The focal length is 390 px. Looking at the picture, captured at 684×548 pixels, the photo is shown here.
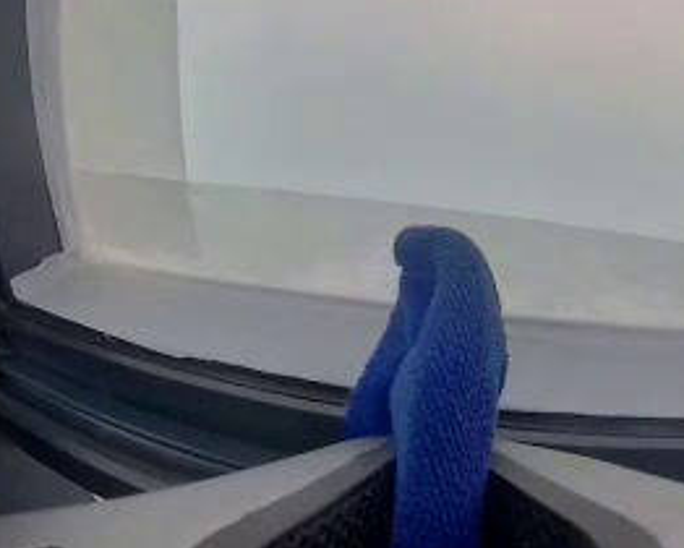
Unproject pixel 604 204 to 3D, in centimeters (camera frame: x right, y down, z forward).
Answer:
(9.2, -2.4, 11.8)

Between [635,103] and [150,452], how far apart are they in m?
0.205

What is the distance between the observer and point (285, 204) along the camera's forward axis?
0.162 m

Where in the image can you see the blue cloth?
(434, 356)

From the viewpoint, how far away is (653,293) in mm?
122

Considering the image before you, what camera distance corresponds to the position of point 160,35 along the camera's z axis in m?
0.153

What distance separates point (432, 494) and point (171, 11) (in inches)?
7.66

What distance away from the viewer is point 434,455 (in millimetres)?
78

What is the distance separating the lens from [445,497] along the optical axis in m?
0.075

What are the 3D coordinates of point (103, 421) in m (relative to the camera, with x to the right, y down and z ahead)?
(-0.092, 0.055, 0.141)

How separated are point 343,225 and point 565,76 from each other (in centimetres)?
9.9

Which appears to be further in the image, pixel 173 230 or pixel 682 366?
pixel 173 230

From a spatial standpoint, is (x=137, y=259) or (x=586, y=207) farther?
(x=137, y=259)

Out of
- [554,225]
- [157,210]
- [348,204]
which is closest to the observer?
[554,225]

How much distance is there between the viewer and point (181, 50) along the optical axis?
0.152 meters

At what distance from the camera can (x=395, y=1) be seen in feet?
0.385

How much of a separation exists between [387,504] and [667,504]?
61mm

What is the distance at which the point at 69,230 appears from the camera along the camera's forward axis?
0.205 m
